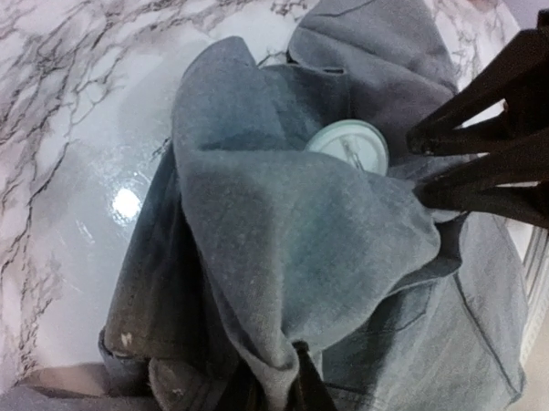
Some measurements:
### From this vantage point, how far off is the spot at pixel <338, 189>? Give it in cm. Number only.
8.8

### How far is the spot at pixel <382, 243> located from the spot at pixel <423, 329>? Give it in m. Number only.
0.103

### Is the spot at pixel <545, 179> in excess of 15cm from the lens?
No.

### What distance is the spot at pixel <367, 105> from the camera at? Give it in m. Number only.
0.170

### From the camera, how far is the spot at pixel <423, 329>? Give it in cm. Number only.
15.5

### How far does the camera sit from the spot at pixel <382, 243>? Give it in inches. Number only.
3.5

